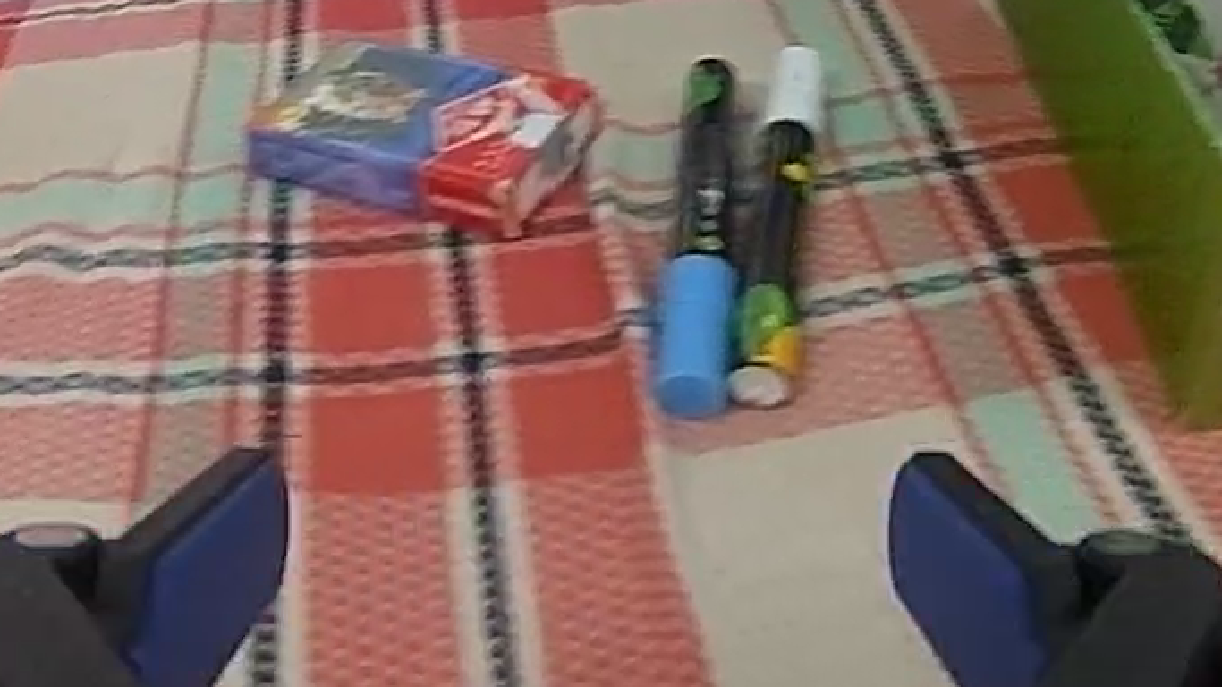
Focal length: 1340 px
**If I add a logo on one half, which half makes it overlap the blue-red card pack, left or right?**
left

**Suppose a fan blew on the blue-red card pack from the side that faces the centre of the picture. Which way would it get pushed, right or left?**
left

